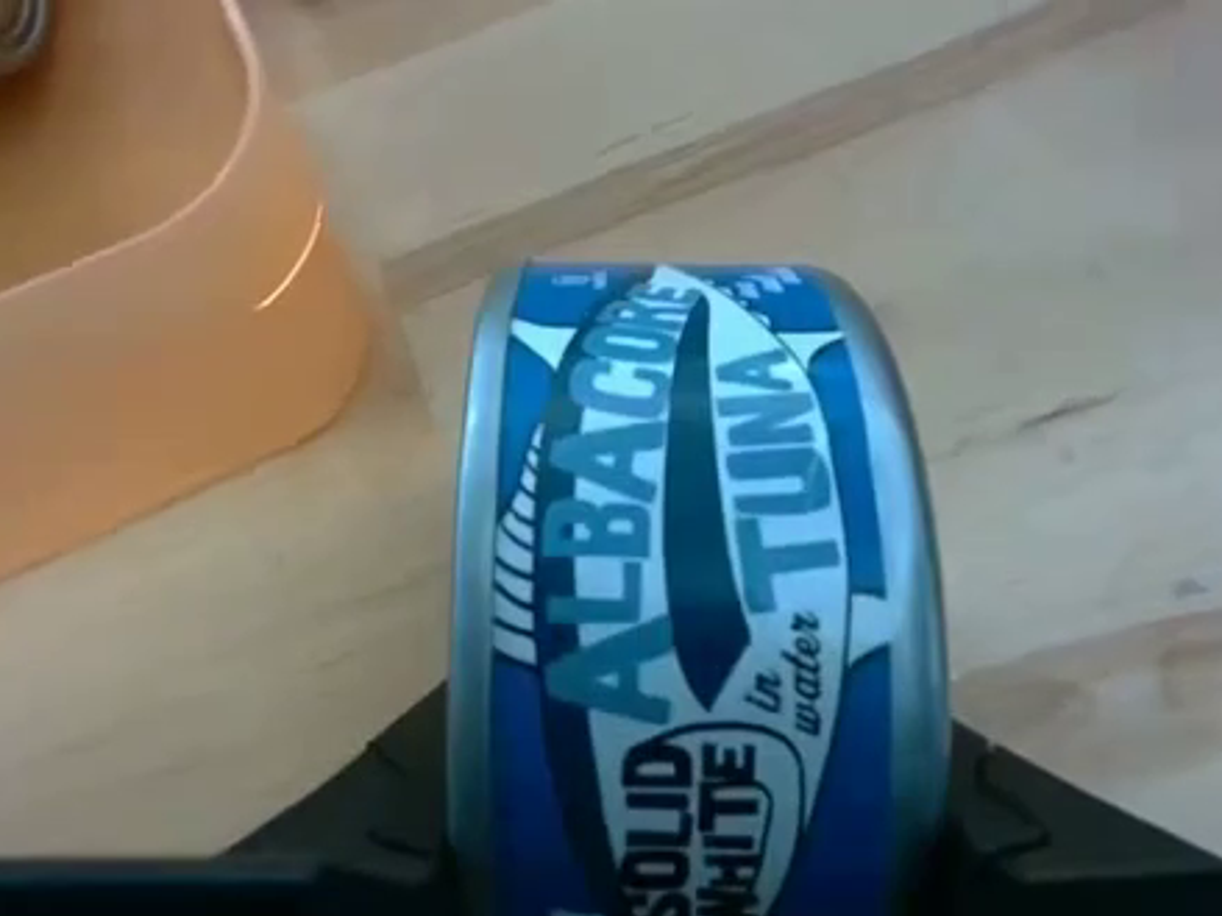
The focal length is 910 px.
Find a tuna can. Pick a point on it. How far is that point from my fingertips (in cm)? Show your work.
Where the fingertips would meet: pixel (653, 667), depth ≈ 11.0 cm
Tuna can: pixel (702, 725), depth ≈ 6.3 cm
Forward = object depth - fingertip depth = 6.3 - 11.0 = -4.7 cm
Right of the fingertips ≈ -0.1 cm
Down from the fingertips ≈ -0.4 cm
Distance = sqrt(forward^2 + right^2 + down^2) = sqrt((-4.7)^2 + (-0.1)^2 + (-0.4)^2) = 4.7 cm
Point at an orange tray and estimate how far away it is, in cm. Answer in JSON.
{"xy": [20, 310], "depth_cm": 9.4}
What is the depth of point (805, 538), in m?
0.066
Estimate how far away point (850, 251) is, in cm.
16.0
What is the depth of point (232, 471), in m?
0.157
